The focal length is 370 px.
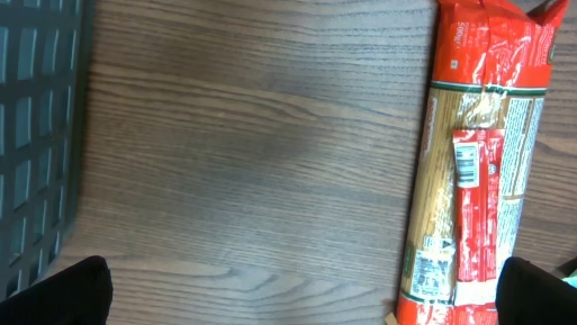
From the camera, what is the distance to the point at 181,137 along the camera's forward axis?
0.980 feet

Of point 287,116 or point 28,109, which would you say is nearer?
point 28,109

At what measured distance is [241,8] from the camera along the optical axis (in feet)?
0.88

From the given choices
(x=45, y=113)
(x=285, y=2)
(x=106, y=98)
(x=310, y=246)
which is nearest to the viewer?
(x=45, y=113)

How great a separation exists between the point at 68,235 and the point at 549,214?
42.1 centimetres

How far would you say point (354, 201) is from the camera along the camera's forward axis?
0.31 metres

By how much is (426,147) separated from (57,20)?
0.876 feet

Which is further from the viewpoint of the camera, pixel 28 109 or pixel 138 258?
pixel 138 258

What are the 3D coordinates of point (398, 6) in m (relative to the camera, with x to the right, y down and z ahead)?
(0.082, -0.116, 0.264)

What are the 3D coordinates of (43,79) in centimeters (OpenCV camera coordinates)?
(-14.7, -5.0, 21.9)

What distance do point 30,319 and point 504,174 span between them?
0.29 metres

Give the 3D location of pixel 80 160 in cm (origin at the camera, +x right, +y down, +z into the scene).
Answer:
(-17.2, -0.2, 30.5)

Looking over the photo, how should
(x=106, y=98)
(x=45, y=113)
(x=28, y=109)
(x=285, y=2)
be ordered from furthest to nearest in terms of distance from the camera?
1. (x=106, y=98)
2. (x=285, y=2)
3. (x=45, y=113)
4. (x=28, y=109)

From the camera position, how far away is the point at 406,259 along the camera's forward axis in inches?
12.29

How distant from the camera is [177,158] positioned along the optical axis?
0.998ft

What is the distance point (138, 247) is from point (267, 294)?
12.3 centimetres

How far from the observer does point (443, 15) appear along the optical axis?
0.26m

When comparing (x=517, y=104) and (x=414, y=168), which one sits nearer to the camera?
(x=517, y=104)

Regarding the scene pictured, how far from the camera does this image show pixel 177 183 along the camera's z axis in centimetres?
31.1

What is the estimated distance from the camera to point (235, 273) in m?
0.34

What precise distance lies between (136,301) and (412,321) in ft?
0.82

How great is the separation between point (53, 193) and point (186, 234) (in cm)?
10.7

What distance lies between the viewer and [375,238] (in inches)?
12.70
